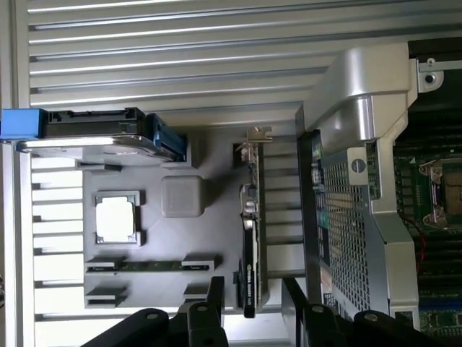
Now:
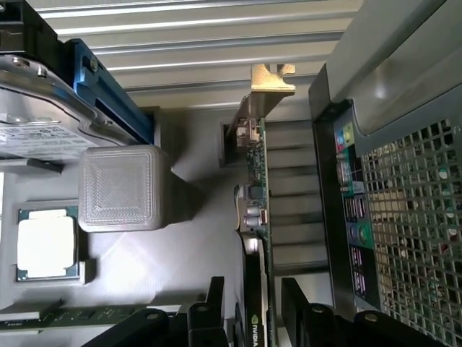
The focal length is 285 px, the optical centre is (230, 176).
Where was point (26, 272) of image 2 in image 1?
[102, 237]
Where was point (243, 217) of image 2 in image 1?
[244, 207]
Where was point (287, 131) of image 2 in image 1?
[279, 143]
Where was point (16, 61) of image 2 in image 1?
[132, 136]
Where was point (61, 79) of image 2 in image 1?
[148, 139]
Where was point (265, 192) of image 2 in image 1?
[257, 193]
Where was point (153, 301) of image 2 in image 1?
[184, 259]
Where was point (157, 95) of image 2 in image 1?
[186, 116]
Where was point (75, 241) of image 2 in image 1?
[133, 218]
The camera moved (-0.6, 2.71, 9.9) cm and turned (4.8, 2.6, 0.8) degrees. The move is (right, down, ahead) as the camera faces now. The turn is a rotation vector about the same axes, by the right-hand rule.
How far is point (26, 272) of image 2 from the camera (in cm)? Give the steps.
Same point in image 1: (102, 237)
Lens distortion: small
Corrected for the turn = (102, 237) rotated by (-4.8, -2.6, -0.8) degrees = (84, 266)
Shift in x = 84 - 26 = 58 px
Pixels from centre = 84 - 230 = -146 px
Depth = (focal length * move right - pixels from centre * move ahead) / shift = (285 * (-0.6) - (-146) * 9.9) / 58 = (-171 - (-1445.4)) / 58 = 1274.4 / 58 = 22.0 cm
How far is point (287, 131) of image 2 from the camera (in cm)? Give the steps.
Same point in image 1: (279, 143)
Lens distortion: small
Corrected for the turn = (279, 143) rotated by (-4.8, -2.6, -0.8) degrees = (265, 167)
Shift in y = 167 - 131 = 36 px
Pixels from centre = 167 - 176 = -9 px
Depth = (focal length * move down - pixels from centre * move ahead) / shift = (285 * 2.71 - (-9) * 9.9) / 36 = (772.35 - (-89.1)) / 36 = 861.45 / 36 = 23.9 cm
